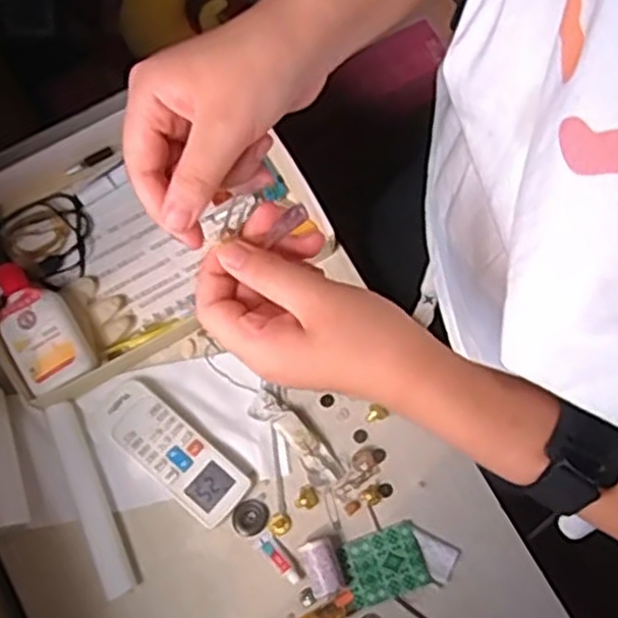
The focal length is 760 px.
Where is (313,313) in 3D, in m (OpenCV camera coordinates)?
(0.002, 0.002, 0.353)

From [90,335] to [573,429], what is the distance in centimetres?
49.9

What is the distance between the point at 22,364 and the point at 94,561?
0.179 m

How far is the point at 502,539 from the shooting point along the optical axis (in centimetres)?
64.3

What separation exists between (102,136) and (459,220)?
0.422 meters

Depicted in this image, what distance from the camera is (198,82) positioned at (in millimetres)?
345

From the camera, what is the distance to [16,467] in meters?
0.672

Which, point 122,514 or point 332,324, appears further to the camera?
point 122,514

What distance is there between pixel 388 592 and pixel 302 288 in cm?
37.5

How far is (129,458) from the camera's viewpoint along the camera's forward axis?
2.245 feet

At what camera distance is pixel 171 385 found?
0.704m

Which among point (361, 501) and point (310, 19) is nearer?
point (310, 19)

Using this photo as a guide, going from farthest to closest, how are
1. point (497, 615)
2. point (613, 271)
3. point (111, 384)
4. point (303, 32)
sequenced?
point (111, 384) > point (497, 615) > point (303, 32) > point (613, 271)

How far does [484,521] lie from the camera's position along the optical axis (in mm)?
648

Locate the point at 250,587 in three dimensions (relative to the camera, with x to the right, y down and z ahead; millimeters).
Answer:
(-49, 237, 647)

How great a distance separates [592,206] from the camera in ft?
0.945

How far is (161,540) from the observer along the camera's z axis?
66.6 cm

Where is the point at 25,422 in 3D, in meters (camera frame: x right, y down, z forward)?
(-0.249, 0.101, 0.699)

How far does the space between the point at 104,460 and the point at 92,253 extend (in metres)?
0.197

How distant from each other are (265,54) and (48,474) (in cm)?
47.9

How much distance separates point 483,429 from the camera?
1.108ft

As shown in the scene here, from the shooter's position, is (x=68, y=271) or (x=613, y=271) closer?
(x=613, y=271)

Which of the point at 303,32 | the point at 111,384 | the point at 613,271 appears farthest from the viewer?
the point at 111,384
